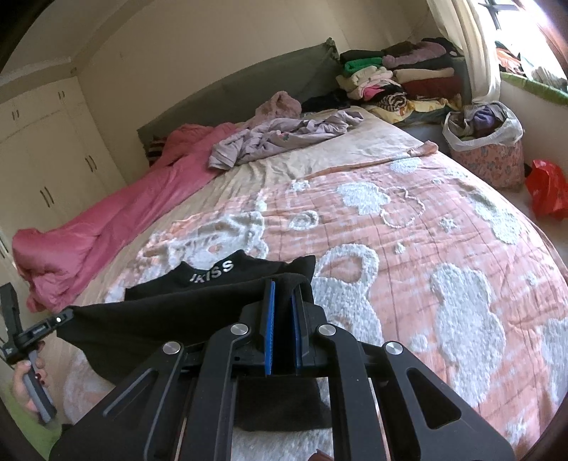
In the depth comparison of the loose lilac garments at pixel (284, 139) and the pink-and-white bedspread at pixel (425, 249), the closer one is the pink-and-white bedspread.
From the lens, point (278, 189) is about 583 mm away.
The z-distance from the camera to point (351, 309) is 233 mm.
Compared with the white lettering at pixel (227, 266), point (293, 131) is farther from the lens by 520 mm.
The distance between the camera and point (379, 153) comes out to 554 mm.
A string stretched from the white lettering at pixel (227, 266) to the loose lilac garments at pixel (284, 139) would measure 658 mm.
